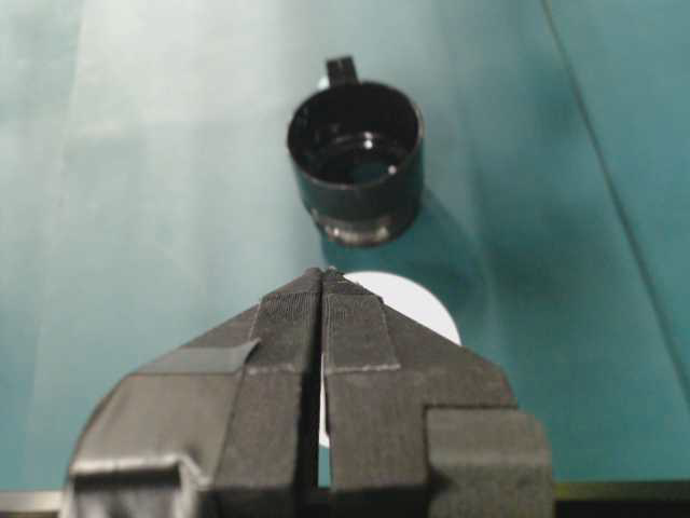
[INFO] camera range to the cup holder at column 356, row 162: 417 mm
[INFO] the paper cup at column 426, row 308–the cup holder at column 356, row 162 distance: 144 mm
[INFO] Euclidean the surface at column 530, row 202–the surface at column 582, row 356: 94 mm
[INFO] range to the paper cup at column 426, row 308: 301 mm
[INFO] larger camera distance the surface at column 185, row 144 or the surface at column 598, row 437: The surface at column 185, row 144
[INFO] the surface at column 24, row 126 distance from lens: 477 mm
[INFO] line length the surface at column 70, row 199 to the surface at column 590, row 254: 312 mm
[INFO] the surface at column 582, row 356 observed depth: 347 mm
